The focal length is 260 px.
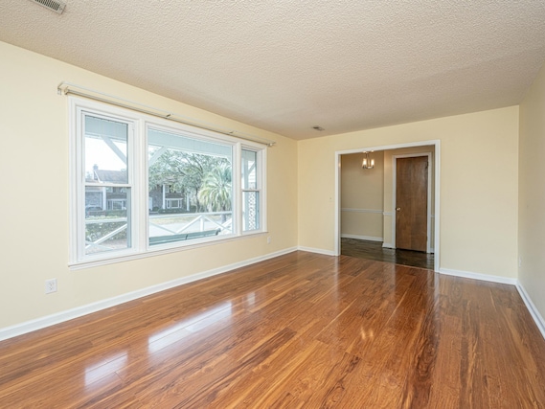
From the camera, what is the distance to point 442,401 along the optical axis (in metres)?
1.56

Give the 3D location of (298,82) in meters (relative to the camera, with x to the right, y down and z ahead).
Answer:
(0.28, -1.36, 2.87)

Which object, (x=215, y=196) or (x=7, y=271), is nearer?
(x=7, y=271)

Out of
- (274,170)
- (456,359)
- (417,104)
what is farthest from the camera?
(274,170)

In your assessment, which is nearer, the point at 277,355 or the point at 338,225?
the point at 277,355

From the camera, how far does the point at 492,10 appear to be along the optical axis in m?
1.78

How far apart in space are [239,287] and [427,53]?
3.26 m

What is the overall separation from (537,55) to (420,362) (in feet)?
9.26

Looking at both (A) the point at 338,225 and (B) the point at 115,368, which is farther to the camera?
(A) the point at 338,225

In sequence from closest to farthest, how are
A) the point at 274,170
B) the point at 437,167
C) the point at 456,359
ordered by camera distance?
the point at 456,359, the point at 437,167, the point at 274,170

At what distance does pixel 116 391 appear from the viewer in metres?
1.60

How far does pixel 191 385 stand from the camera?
167 centimetres

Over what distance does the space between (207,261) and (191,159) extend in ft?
5.14

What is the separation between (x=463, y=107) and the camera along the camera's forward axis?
3.70m

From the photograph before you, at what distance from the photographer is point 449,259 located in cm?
414

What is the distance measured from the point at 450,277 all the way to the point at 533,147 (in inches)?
81.6

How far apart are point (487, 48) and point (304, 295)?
9.89 feet

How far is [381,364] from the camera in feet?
6.26

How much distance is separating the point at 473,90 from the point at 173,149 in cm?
383

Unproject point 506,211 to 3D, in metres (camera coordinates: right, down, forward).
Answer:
(3.29, 0.10, 3.71)

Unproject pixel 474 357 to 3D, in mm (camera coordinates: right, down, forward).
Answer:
(1538, 1170, 1998)

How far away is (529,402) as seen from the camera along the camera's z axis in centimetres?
157

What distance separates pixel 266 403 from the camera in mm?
1527
